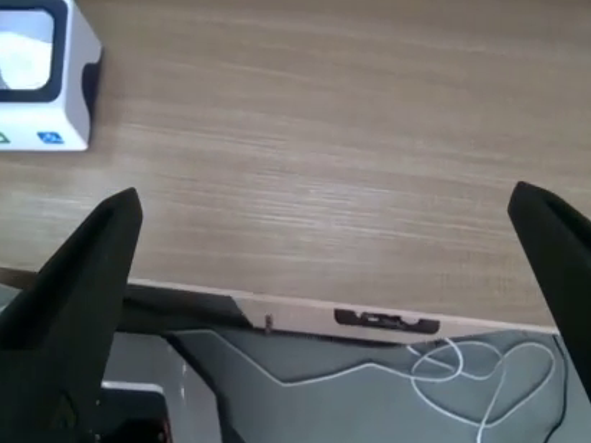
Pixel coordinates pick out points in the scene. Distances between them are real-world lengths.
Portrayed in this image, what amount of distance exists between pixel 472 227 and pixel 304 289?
15.9 centimetres

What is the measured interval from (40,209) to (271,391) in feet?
2.93

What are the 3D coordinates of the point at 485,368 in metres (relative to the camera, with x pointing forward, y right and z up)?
(1.203, 0.486, -0.379)

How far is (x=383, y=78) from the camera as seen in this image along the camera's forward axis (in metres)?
0.45

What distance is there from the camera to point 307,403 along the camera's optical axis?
45.41 inches

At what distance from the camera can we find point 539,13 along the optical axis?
0.48 meters

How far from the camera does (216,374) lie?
1162 mm

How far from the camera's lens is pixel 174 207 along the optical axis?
401mm

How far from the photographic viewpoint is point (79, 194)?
0.40 metres

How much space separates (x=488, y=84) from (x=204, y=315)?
827 mm

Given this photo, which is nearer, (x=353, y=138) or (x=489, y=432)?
(x=353, y=138)

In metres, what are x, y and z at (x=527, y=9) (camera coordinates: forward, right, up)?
(0.483, 0.237, 0.217)

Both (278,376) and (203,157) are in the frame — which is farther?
(278,376)

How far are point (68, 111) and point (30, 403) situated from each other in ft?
1.14

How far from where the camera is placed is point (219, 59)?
0.45 meters

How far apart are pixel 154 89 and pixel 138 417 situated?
658 millimetres

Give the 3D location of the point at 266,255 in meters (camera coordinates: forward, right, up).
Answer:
(0.395, -0.025, -0.029)

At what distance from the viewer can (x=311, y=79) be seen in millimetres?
445

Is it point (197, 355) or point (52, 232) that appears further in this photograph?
point (197, 355)

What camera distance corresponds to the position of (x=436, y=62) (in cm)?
45.9

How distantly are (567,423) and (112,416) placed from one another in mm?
1073
